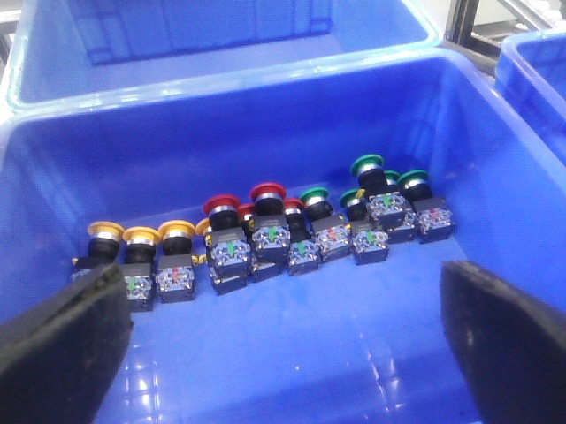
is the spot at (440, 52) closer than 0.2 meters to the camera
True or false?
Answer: False.
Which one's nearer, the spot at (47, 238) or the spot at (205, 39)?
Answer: Should be the spot at (47, 238).
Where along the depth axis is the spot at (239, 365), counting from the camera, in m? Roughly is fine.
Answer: Close to 0.39 meters.
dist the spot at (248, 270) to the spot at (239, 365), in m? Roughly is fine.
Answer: 0.09 meters or so.
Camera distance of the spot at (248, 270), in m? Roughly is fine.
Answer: About 0.42 meters from the camera.
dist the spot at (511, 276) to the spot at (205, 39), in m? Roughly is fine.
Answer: About 0.54 meters apart.
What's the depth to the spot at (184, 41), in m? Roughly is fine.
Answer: Roughly 0.68 meters.
